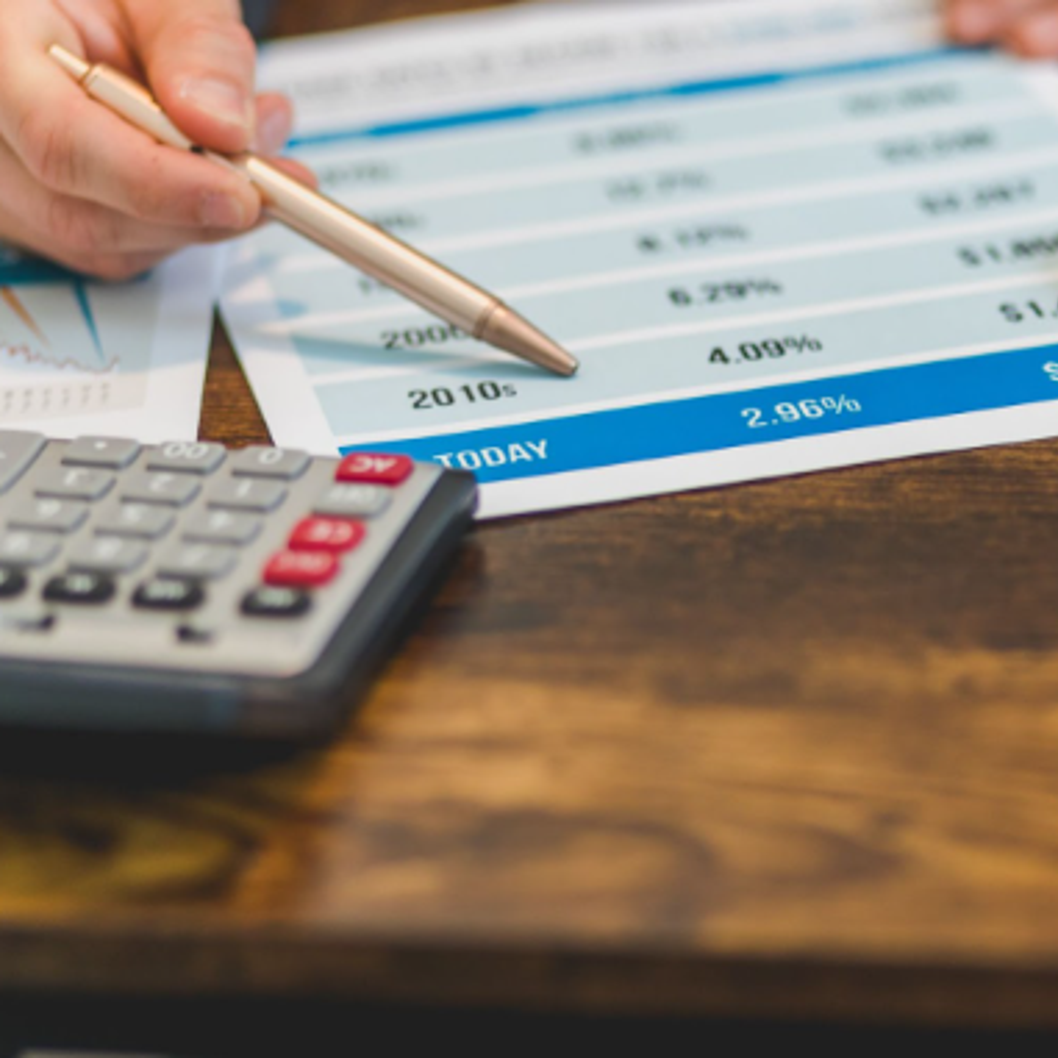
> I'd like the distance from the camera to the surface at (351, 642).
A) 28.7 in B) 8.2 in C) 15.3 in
C
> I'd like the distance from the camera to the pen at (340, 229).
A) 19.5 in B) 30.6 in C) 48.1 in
A
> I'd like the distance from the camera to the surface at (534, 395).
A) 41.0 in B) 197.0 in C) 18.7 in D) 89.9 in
C
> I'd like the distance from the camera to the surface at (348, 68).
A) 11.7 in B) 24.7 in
B
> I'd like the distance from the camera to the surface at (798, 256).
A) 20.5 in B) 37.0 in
A
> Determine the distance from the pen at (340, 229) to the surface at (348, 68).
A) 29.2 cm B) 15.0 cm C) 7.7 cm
B
